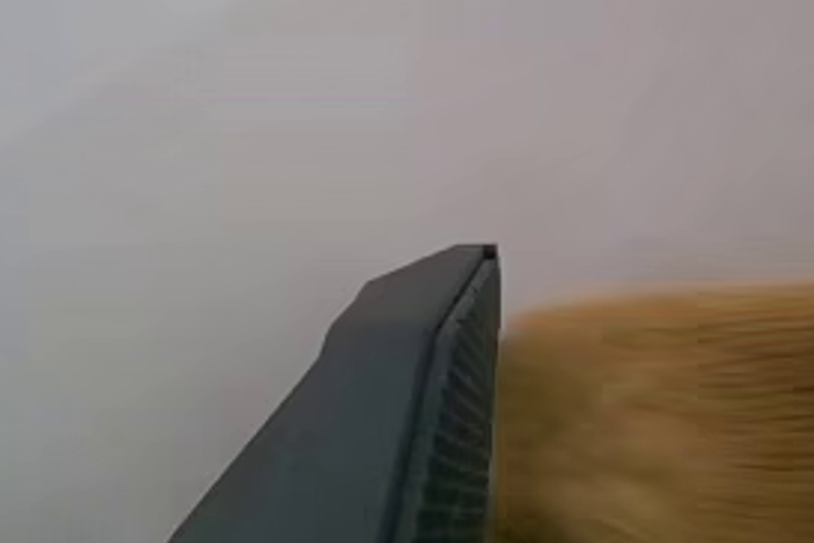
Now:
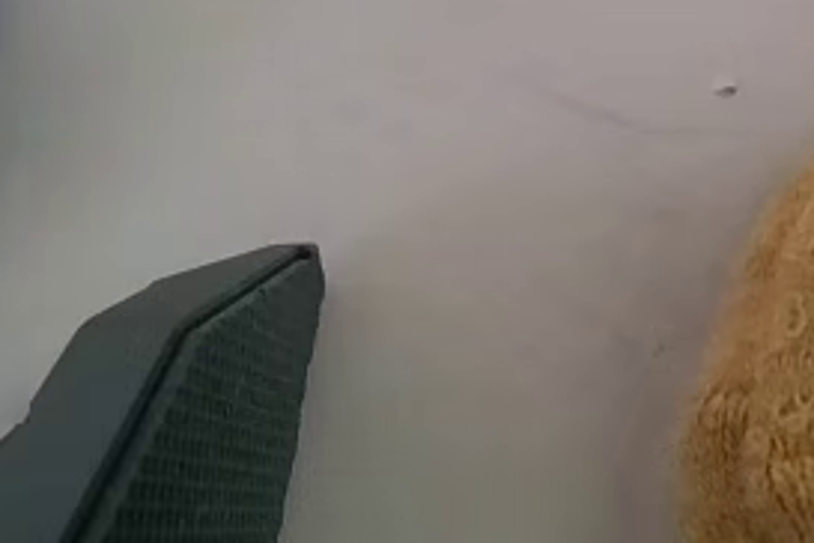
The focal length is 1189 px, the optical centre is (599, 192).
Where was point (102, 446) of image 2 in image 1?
on the gripper
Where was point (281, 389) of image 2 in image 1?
on the gripper
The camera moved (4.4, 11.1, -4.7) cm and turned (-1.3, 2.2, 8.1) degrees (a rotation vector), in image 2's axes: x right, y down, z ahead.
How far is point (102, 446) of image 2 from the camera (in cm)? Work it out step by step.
Same point in image 1: it moves with the camera, so can't triangulate
Estimated depth ≈ 6.5 cm
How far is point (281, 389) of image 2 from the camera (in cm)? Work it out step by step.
Same point in image 1: it moves with the camera, so can't triangulate
Estimated depth ≈ 9.2 cm
